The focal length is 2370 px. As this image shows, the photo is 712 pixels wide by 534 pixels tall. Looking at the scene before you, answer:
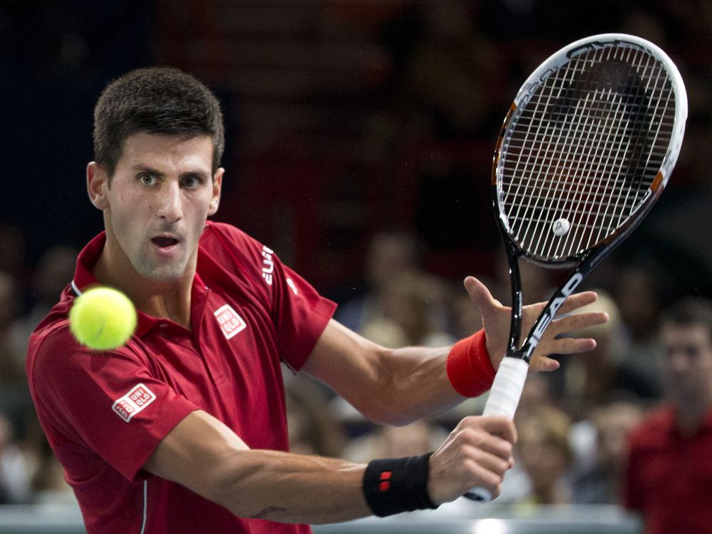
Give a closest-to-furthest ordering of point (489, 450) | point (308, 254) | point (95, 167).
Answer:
point (489, 450) < point (95, 167) < point (308, 254)

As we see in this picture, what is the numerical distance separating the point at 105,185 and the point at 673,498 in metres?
5.97

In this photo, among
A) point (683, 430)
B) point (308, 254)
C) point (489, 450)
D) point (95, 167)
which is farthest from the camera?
point (308, 254)

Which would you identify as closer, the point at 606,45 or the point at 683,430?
the point at 606,45

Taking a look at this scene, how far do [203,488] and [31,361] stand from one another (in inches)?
27.2

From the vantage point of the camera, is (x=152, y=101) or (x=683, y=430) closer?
(x=152, y=101)

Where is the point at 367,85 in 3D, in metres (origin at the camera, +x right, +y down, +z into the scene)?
(0.10, -1.52, 19.88)

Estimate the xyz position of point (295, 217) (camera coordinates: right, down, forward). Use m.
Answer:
(-0.41, -0.33, 16.05)

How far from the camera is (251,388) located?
21.2 feet

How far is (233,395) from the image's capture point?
6.36m

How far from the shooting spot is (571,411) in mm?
12798

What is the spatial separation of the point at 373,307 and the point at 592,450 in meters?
2.15

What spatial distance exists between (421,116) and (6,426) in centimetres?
530

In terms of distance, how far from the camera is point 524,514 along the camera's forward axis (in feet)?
36.9

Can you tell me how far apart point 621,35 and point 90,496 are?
76.6 inches

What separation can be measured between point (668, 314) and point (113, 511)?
6.19 meters

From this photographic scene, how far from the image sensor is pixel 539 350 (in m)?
6.31

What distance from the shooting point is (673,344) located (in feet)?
38.2

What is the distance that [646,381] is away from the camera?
13588 millimetres

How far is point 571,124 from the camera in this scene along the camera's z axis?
24.0 ft

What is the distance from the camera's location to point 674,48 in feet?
59.3

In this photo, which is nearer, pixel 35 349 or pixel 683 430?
pixel 35 349

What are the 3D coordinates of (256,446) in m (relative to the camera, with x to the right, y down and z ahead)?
(-0.27, 0.49, 6.41)
